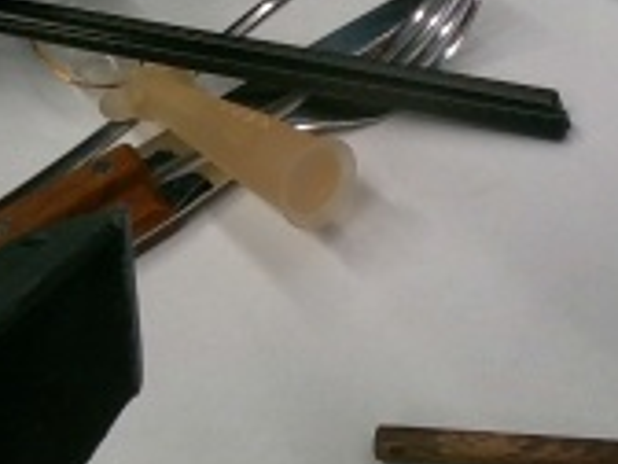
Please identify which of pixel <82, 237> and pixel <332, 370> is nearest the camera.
Pixel <82, 237>.
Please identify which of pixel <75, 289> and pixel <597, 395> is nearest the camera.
Pixel <75, 289>.
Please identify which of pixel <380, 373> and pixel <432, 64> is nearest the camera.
Pixel <380, 373>.
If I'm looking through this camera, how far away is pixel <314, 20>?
Approx. 0.24 meters.
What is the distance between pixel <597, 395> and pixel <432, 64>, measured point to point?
Approx. 0.10 meters.
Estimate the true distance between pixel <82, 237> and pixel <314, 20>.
Approx. 0.17 meters.
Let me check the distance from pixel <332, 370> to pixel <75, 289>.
Approx. 0.09 meters.
